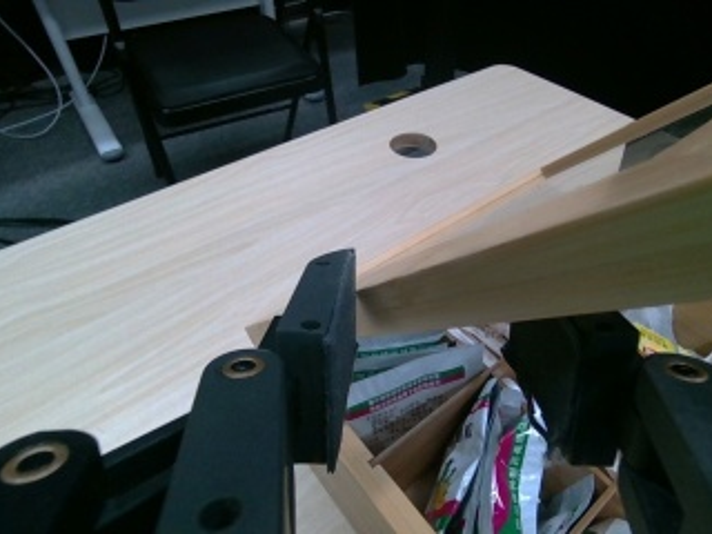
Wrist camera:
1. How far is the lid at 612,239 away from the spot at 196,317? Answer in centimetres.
Approx. 33.3 centimetres
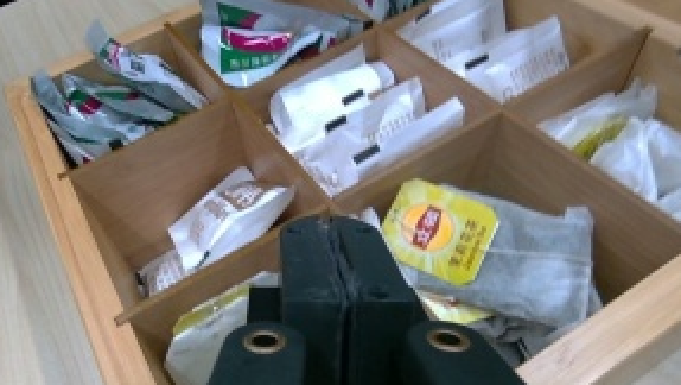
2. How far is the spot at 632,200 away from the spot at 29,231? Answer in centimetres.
Approx. 26.8 centimetres
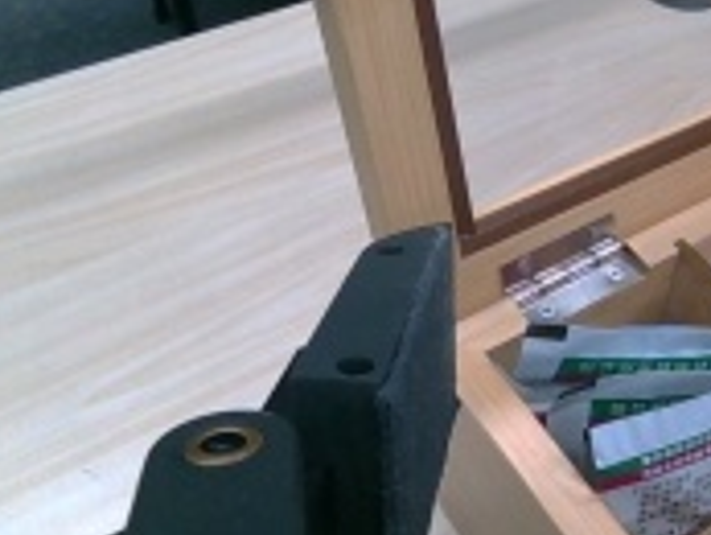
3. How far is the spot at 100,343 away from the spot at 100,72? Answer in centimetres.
Approx. 15.7 centimetres
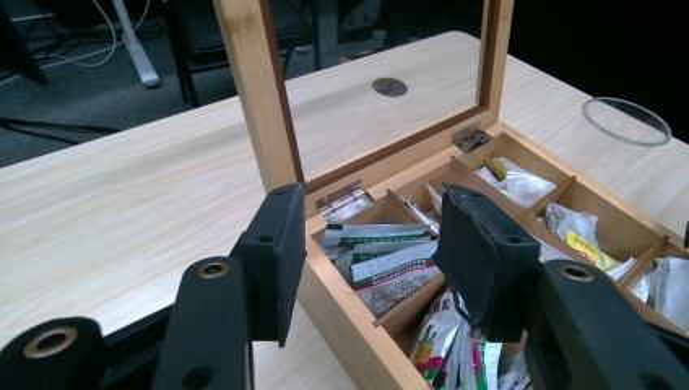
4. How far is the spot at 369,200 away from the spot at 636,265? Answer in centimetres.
Approx. 18.1 centimetres
